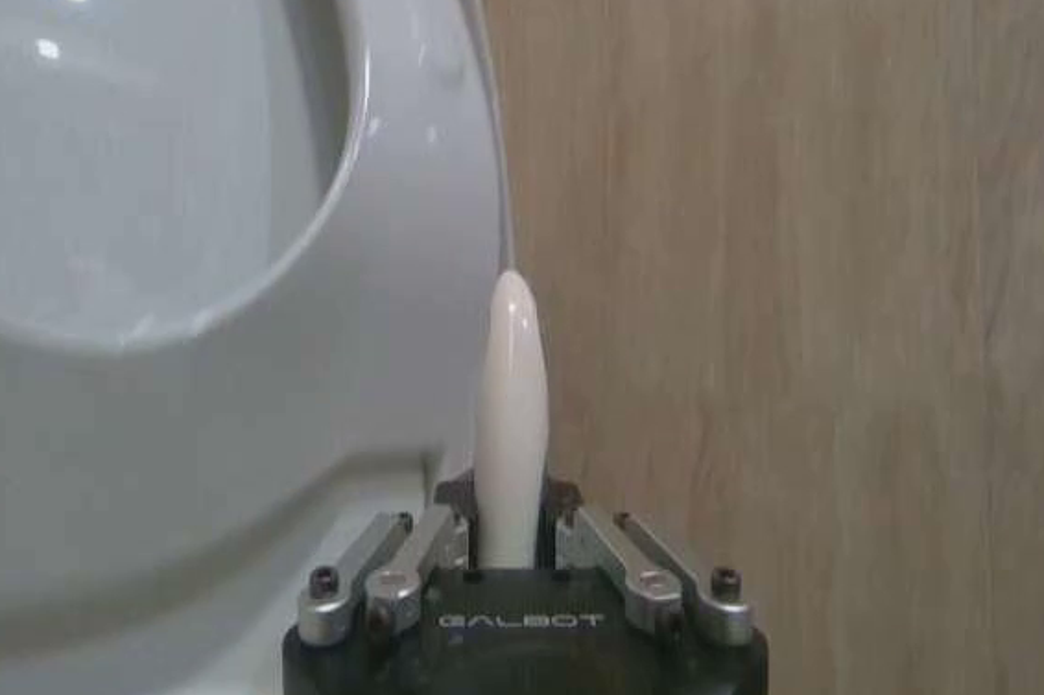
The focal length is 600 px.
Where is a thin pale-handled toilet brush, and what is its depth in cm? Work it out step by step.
Pixel: (508, 415)
Endpoints: (479, 417), (549, 422)
Apparent size = sqrt((549 - 479)**2 + (422 - 417)**2) = 70 px
Physical size ~ 2.1 cm
Distance from the camera = focal length * physical size / apparent size = 600 * 2.1 / 70 = 18.0 cm
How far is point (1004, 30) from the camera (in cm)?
41.1
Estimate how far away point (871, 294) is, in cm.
45.0
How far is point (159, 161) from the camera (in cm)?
27.5
